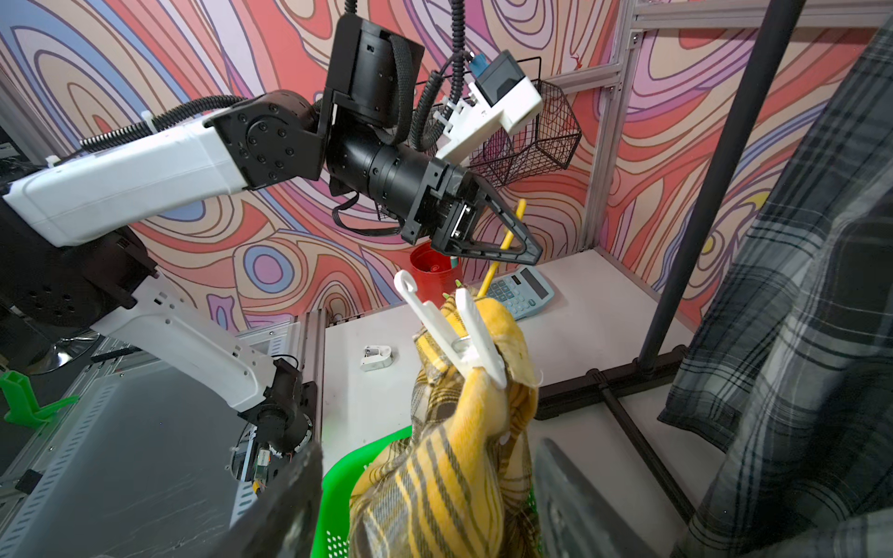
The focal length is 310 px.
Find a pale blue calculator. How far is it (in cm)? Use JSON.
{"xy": [522, 289], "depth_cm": 70.6}
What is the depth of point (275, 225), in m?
0.653
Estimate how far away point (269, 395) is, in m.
0.437
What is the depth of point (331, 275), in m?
0.748
